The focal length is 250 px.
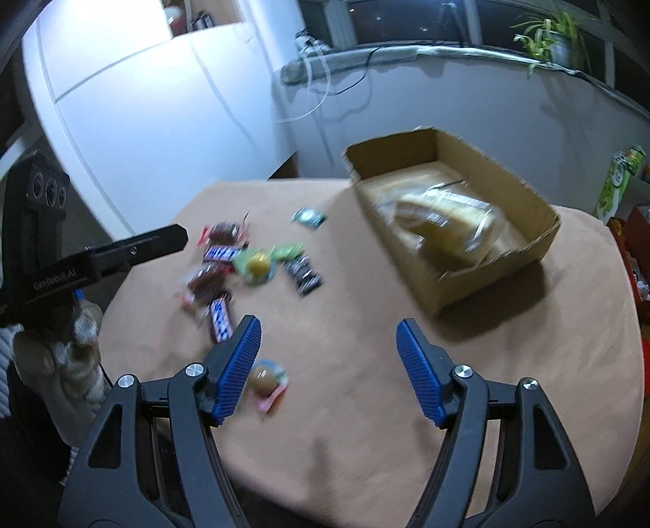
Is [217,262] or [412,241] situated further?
[217,262]

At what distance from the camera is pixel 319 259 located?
293 mm

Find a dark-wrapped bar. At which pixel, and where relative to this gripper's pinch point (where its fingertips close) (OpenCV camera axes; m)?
[304,274], offset (-0.025, -0.017, 0.143)

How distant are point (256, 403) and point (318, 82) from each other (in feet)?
2.585

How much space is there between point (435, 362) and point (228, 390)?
2.82 inches

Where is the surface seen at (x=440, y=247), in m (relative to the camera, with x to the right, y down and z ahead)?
(0.090, -0.007, 0.183)

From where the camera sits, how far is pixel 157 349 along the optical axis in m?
0.250

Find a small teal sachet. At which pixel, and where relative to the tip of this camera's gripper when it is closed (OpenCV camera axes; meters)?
[308,217], offset (-0.026, -0.090, 0.213)

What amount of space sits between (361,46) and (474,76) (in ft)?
3.175

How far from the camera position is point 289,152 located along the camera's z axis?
83.2 cm

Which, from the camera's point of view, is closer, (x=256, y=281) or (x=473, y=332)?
(x=473, y=332)

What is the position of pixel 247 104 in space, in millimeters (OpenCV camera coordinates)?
(-230, -442, 604)

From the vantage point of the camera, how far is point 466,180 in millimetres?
312

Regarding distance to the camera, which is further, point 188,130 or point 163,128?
point 188,130

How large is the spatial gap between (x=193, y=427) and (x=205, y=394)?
0.69 inches

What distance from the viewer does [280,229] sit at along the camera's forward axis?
34.8cm

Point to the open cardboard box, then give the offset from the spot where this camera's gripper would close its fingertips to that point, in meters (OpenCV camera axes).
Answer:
[540, 210], offset (0.226, -0.085, 0.062)

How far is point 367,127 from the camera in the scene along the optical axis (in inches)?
27.12

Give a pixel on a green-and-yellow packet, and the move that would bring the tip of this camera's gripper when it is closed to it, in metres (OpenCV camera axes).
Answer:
(260, 260), offset (-0.078, -0.032, 0.154)

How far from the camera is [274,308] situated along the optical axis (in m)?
0.260

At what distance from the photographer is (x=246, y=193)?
0.448 m
